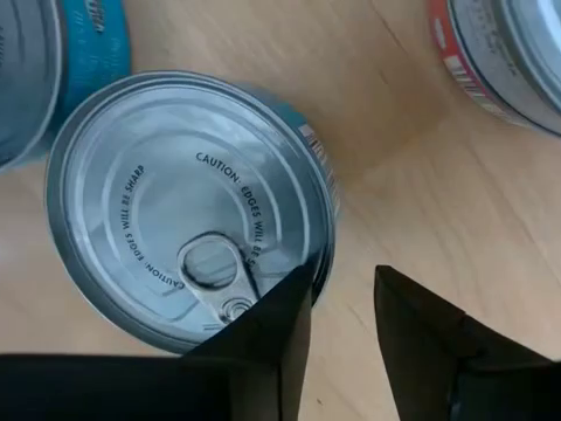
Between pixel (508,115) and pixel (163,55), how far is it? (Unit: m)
0.105 m or so.
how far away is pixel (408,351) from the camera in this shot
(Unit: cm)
Somewhere near 7.6 cm.
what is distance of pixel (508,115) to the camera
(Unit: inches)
Maybe 3.6 in.
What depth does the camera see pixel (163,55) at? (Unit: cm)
Estimated at 12.7 cm.
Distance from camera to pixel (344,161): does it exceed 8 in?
no
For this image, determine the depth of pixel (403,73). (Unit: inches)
It's about 4.4 in away.
